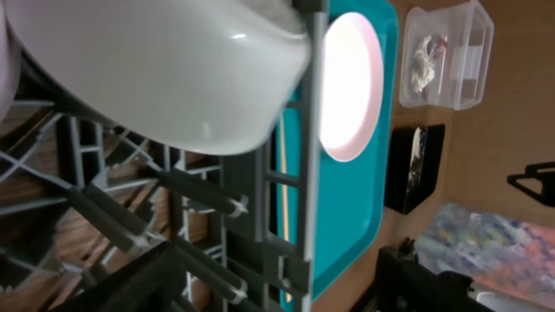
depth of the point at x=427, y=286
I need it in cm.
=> The point at x=427, y=286 sits about 7.8 cm away.
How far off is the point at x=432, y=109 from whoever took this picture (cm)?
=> Looks like 75.4 cm.
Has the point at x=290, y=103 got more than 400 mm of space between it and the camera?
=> No.
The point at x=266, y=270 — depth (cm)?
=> I'd estimate 21.6 cm.
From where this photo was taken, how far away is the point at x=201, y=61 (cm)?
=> Around 8.6 cm.
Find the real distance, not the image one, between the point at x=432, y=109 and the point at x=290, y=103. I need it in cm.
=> Close to 71.2 cm.
